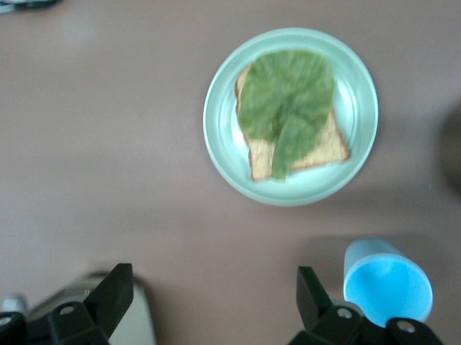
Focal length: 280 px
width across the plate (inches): 7.8
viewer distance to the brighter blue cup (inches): 12.9
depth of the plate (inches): 13.4
